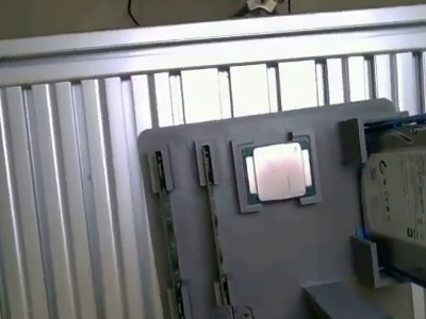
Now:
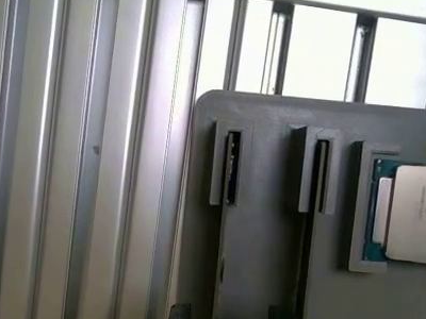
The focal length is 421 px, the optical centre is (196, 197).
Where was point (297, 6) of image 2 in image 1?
[182, 71]
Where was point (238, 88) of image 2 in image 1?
[160, 125]
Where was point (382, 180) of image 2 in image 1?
[247, 158]
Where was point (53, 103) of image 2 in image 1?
[59, 157]
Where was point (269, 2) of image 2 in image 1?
[166, 73]
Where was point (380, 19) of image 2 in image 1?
[231, 67]
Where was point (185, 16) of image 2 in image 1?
[122, 91]
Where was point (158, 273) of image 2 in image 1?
[139, 240]
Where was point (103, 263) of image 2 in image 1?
[107, 240]
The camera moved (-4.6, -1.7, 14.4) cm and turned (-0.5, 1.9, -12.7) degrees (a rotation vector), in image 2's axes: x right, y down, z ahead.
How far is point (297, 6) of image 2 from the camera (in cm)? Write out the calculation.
In image 1: (182, 71)
Lens distortion: small
With the camera's turn undone = (182, 71) rotated by (0.5, -1.9, 12.7) degrees = (197, 65)
Parallax in x = 197 − 297 = -100 px
Pixels from centre = 197 − 196 = 1 px
Depth = (focal length × move right − pixels from centre × move ahead) / parallax = (421 × (-4.6) − 1 × 14.4) / (-100) = (-1936.6 − 14.4) / (-100) = -1951 / (-100) = 19.5 cm
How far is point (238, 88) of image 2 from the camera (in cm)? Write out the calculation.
In image 1: (160, 125)
Lens distortion: small
With the camera's turn undone = (160, 125) rotated by (0.5, -1.9, 12.7) degrees = (163, 113)
Parallax in x = 163 − 238 = -75 px
Pixels from centre = 163 − 196 = -33 px
Depth = (focal length × move right − pixels from centre × move ahead) / parallax = (421 × (-4.6) − (-33) × 14.4) / (-75) = (-1936.6 − (-475.2)) / (-75) = -1461.4 / (-75) = 19.5 cm
